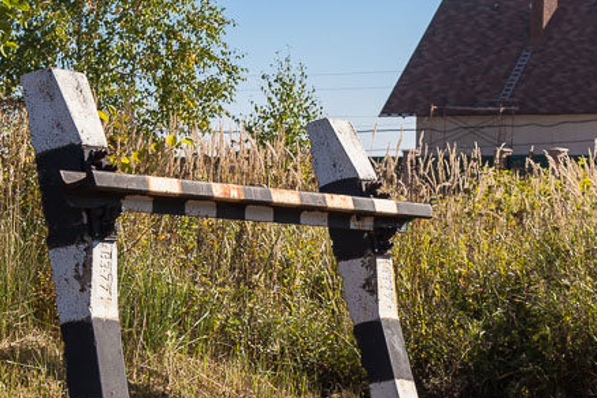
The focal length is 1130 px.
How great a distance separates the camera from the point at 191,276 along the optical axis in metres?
7.94

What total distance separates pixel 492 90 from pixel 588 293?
31.4m

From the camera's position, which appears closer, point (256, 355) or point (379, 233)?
point (379, 233)

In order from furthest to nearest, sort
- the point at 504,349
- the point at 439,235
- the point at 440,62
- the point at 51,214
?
the point at 440,62 > the point at 439,235 > the point at 504,349 > the point at 51,214

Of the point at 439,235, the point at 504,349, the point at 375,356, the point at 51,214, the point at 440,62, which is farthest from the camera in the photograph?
the point at 440,62

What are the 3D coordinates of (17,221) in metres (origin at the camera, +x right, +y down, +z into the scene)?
(-1.81, 0.15, 7.30)

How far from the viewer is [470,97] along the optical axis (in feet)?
123

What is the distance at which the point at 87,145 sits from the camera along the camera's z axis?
4459 millimetres

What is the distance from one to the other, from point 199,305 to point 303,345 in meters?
0.78

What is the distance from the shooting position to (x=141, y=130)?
9.64 m

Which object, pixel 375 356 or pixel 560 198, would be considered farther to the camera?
pixel 560 198

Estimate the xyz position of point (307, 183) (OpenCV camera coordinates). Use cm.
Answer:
(8, -13, 979)

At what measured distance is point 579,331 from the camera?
6625mm

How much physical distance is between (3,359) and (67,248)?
2179 millimetres

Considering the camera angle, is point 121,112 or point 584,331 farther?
point 121,112

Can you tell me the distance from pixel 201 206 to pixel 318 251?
4.07m

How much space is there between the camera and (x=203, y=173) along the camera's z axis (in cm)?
925

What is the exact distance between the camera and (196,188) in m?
4.65

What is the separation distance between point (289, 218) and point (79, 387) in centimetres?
131

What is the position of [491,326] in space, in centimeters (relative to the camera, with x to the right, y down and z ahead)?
(120, 79, 698)

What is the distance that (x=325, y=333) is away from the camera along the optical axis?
7.48 meters

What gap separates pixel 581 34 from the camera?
126ft

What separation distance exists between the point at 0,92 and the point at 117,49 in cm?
1245
